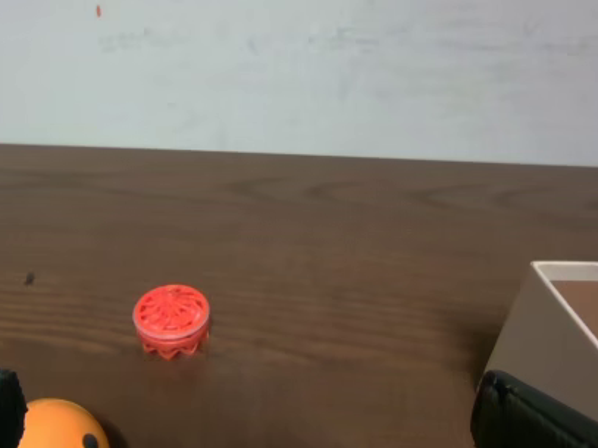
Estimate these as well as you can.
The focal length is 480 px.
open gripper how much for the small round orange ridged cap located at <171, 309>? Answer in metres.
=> About 0.049 m.
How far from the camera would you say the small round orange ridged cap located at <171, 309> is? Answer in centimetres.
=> About 32.6 cm.
